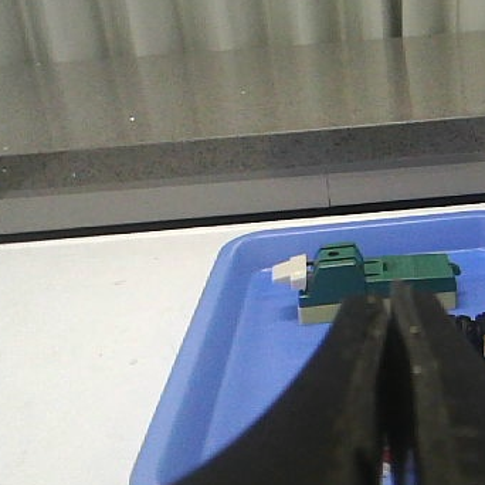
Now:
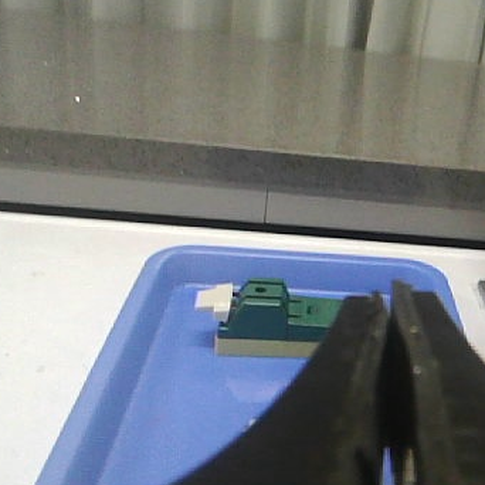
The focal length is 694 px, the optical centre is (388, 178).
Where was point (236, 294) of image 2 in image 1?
[310, 263]
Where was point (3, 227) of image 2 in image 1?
[81, 248]
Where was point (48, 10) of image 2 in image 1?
[96, 58]
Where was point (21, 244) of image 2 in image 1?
[101, 260]
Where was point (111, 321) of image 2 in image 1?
[195, 311]
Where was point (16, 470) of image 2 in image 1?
[122, 452]
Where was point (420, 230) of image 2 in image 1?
out of view
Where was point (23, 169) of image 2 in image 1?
[91, 191]
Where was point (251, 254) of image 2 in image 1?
[320, 229]
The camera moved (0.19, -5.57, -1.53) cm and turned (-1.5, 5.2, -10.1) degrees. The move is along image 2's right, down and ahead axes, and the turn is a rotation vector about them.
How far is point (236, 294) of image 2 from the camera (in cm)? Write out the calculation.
In image 1: (310, 263)
Lens distortion: small
Corrected for the turn = (310, 263) rotated by (1.5, -5.2, 10.1) degrees = (234, 225)
Disparity in y = 225 - 294 = -69 px
Pixels from centre = 225 - 178 = 47 px
Depth = (focal length * move down - pixels from centre * move ahead) / disparity = (694 * (-5.57) - 47 * (-1.53)) / (-69) = (-3865.58 - (-71.91)) / (-69) = -3793.67 / (-69) = 55.0 cm
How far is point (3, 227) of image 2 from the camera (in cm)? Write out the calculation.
In image 1: (81, 248)
Lens distortion: small
Corrected for the turn = (81, 248) rotated by (1.5, -5.2, 10.1) degrees = (-3, 170)
Disparity in y = 170 - 227 = -57 px
Pixels from centre = 170 - 178 = -8 px
Depth = (focal length * move down - pixels from centre * move ahead) / disparity = (694 * (-5.57) - (-8) * (-1.53)) / (-57) = (-3865.58 - 12.24) / (-57) = -3877.82 / (-57) = 68.0 cm
